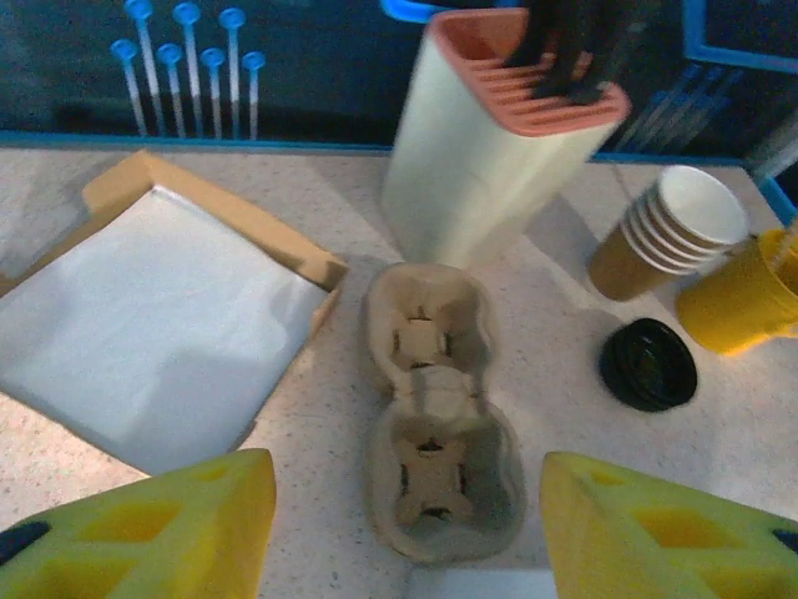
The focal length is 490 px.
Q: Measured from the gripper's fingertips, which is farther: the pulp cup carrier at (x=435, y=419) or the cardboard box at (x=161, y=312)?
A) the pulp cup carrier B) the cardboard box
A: B
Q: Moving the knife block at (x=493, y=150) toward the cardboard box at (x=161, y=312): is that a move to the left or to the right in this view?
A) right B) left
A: B
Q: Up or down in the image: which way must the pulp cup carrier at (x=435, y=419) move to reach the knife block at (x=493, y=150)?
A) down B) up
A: B
